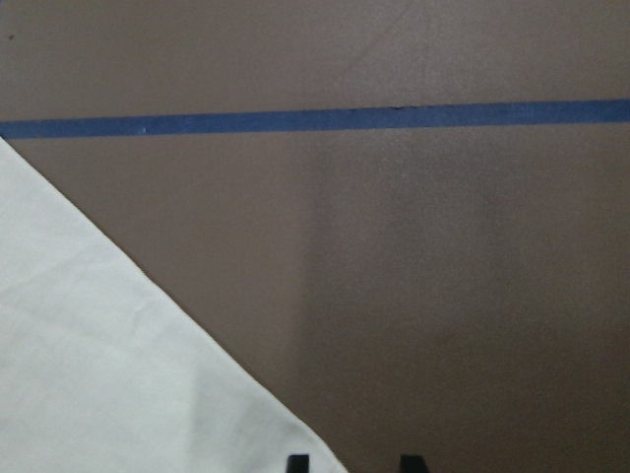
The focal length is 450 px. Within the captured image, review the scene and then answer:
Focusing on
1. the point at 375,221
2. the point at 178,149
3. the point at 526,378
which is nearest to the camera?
the point at 526,378

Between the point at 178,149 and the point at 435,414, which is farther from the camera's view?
the point at 178,149

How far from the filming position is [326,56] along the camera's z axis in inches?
8.27

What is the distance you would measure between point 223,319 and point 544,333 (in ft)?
0.40

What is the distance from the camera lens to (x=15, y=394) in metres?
0.19

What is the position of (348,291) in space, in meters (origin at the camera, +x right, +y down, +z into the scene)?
(0.013, 0.022, 0.178)

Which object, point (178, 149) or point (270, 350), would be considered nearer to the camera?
point (270, 350)

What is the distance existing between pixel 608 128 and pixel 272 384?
6.49 inches

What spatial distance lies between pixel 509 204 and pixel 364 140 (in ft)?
0.21

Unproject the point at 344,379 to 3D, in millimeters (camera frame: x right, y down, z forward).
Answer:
(10, 54, 170)

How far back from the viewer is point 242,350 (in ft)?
0.59

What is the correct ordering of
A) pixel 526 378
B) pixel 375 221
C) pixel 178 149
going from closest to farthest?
pixel 526 378 < pixel 375 221 < pixel 178 149

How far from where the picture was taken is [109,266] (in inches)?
7.82

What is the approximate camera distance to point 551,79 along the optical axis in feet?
0.62

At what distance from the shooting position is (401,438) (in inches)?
6.33

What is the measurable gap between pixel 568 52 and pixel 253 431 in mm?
198

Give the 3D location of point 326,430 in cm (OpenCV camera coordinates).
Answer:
(0.4, 7.1, 16.6)

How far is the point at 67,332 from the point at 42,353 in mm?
13

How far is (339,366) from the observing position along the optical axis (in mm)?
171

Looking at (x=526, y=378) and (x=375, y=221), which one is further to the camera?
(x=375, y=221)

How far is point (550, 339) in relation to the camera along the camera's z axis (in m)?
0.16

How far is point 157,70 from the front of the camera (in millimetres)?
225

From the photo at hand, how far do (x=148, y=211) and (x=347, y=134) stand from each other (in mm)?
95
